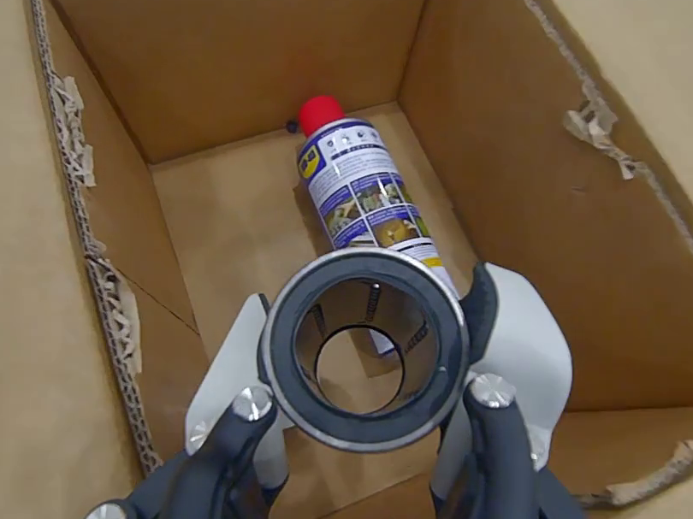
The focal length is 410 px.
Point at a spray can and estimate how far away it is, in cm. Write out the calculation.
Pixel: (364, 203)
Endpoints: (324, 227), (406, 186)
Size in the image = √((406 − 324)² + (227 − 186)²) = 92 px
Real size ≈ 5.9 cm
Depth = focal length × real size / size in the image = 410 × 5.9 / 92 = 26.3 cm
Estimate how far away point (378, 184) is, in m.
0.257
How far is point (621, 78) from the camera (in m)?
0.178
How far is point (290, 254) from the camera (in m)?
0.310
